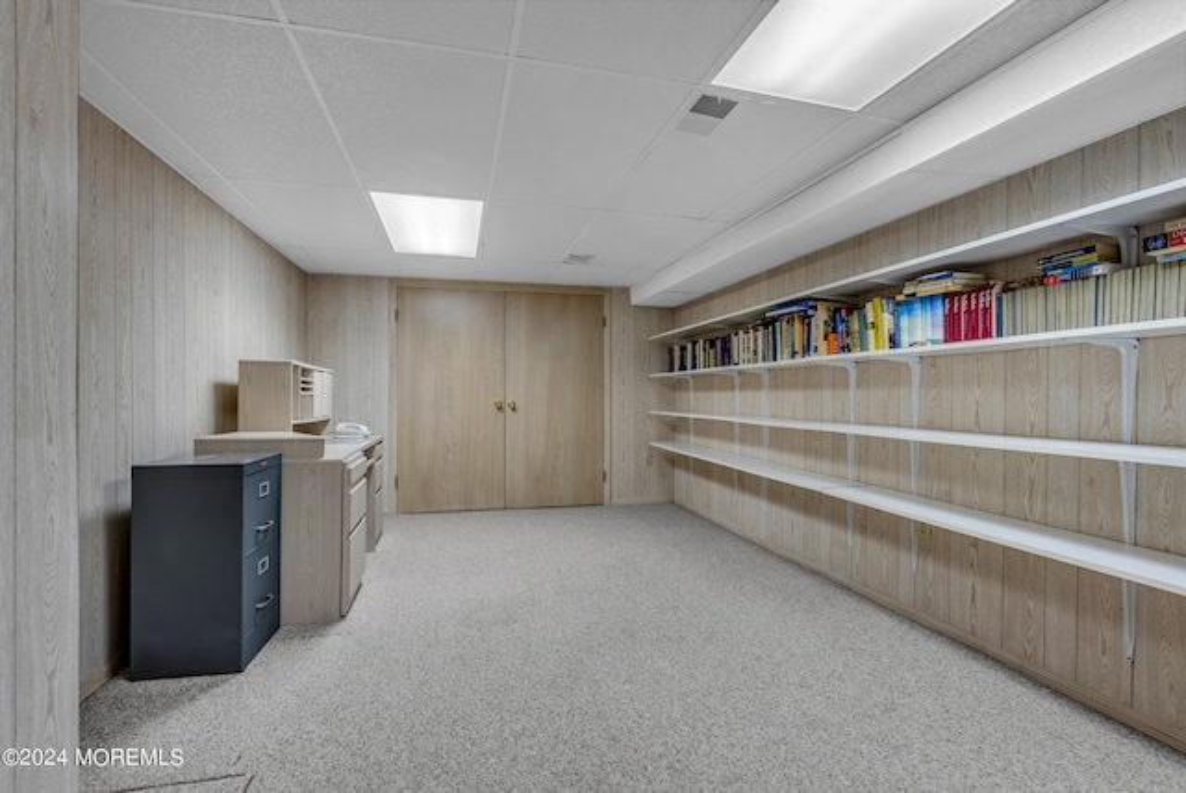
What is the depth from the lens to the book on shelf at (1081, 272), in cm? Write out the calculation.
Edges: (1041, 279), (1121, 264)
Real size parallel to the image plane ≈ 28.7 cm
Size in the image = sqrt((1121 - 1041)^2 + (279 - 264)^2) = 81 px
Focal length ≈ 520 px
Depth = focal length * real size / size in the image = 520 * 28.7 / 81 = 184.2 cm
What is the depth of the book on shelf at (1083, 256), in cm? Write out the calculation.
Edges: (1036, 261), (1119, 250)
Real size parallel to the image plane ≈ 29.1 cm
Size in the image = sqrt((1119 - 1036)^2 + (261 - 250)^2) = 84 px
Depth = focal length * real size / size in the image = 520 * 29.1 / 84 = 180.1 cm
